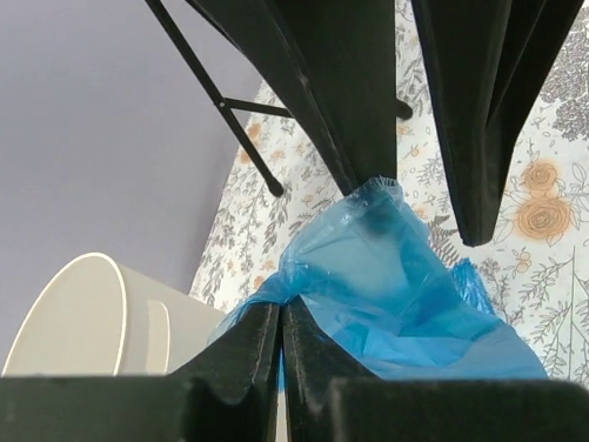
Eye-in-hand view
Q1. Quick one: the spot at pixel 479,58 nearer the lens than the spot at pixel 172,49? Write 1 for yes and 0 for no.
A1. 1

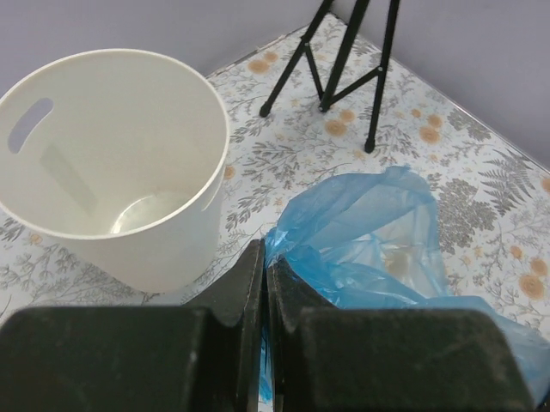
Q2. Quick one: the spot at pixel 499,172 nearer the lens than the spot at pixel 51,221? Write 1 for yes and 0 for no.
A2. 0

